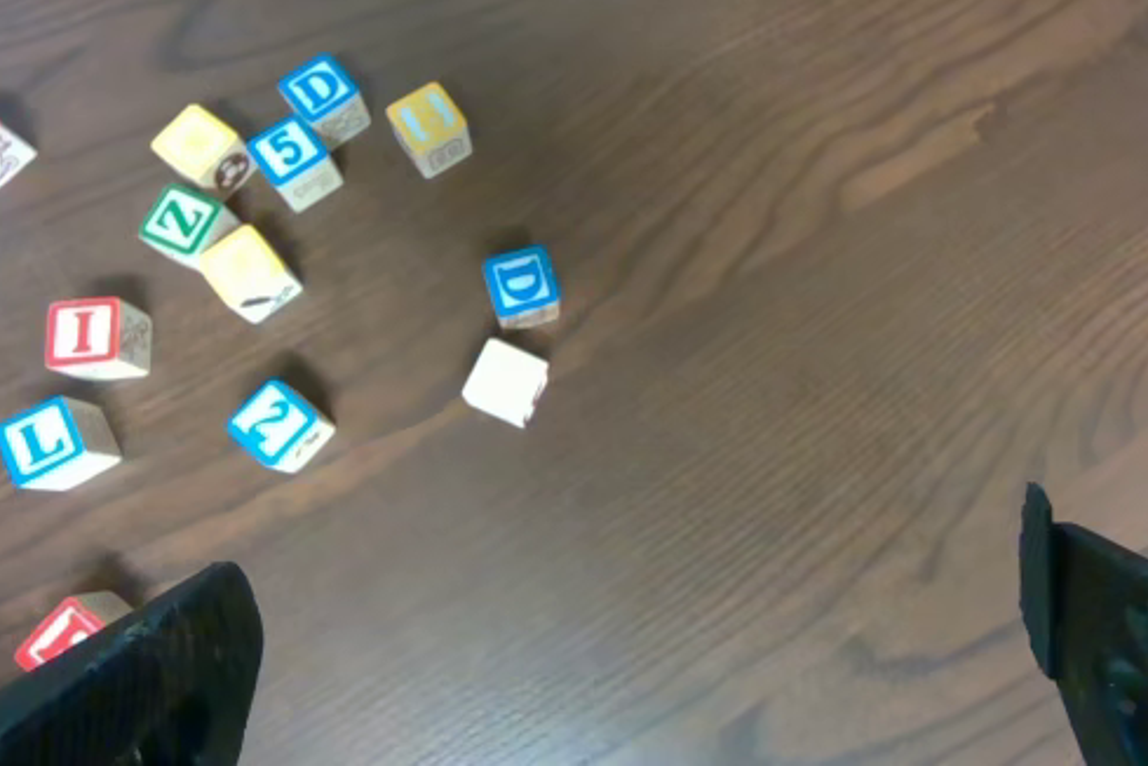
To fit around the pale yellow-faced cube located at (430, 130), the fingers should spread 34 mm.
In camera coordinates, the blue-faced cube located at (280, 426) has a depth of 343 mm.
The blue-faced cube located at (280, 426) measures 40 mm across.
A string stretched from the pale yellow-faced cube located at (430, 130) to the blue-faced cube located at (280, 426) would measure 164 mm.
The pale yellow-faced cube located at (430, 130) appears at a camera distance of 390 mm.
